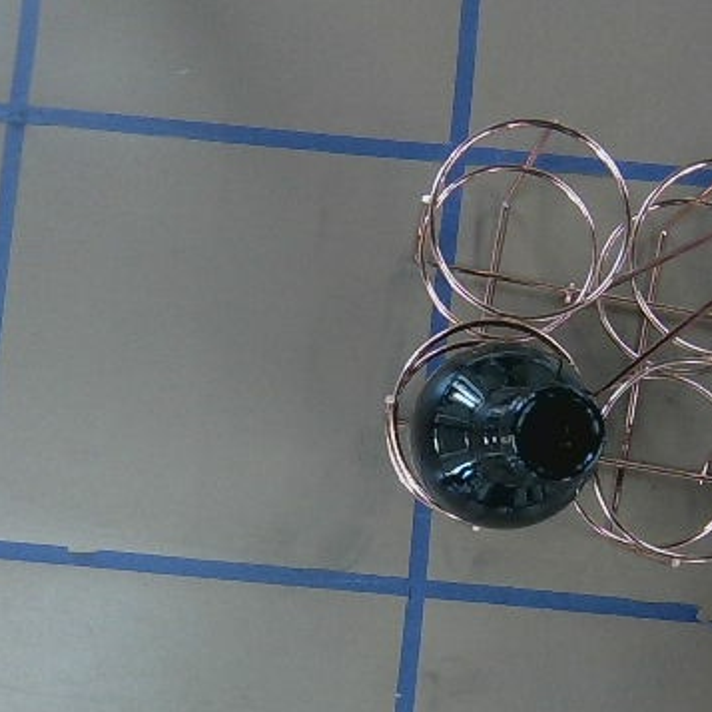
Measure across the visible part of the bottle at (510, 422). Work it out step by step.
True size ≈ 6.9 cm
Edge pixels: (463, 517), (546, 351)
Size in the image = √((546 − 463)² + (517 − 351)²) = 186 px
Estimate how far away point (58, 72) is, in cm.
50.6
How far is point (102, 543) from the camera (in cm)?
50.0
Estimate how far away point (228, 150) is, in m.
0.505
